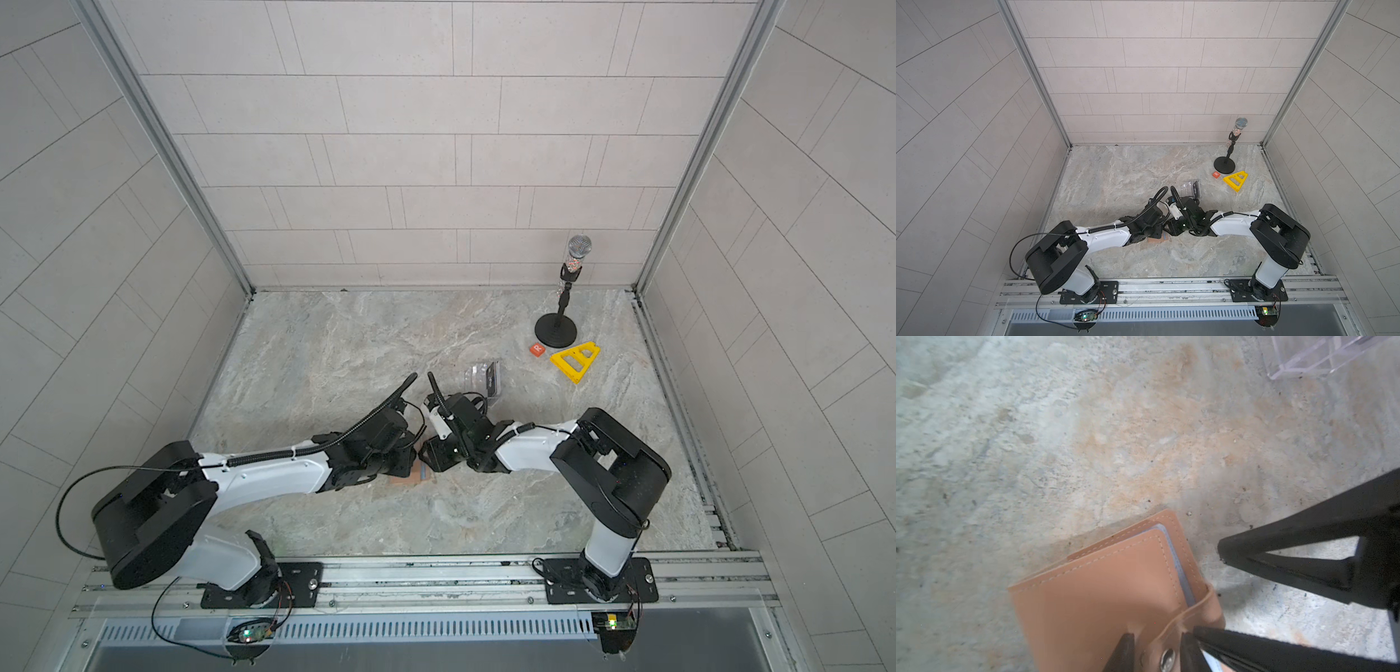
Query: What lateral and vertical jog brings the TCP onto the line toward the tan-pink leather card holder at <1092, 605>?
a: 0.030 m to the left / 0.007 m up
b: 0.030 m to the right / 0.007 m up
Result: a
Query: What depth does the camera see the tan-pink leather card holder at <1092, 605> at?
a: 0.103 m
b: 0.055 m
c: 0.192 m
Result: a
